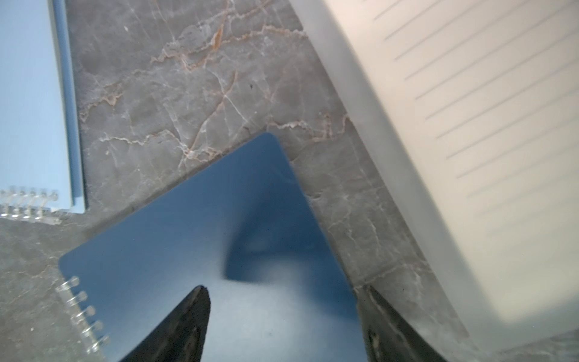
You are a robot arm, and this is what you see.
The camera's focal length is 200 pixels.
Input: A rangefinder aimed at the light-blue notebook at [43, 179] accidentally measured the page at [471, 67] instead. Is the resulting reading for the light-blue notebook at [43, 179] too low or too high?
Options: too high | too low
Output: too low
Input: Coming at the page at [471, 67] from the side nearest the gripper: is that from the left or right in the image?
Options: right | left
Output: left
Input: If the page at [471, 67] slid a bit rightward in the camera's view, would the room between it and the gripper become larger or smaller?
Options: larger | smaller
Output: larger
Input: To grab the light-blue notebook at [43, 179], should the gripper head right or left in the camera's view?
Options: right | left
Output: left
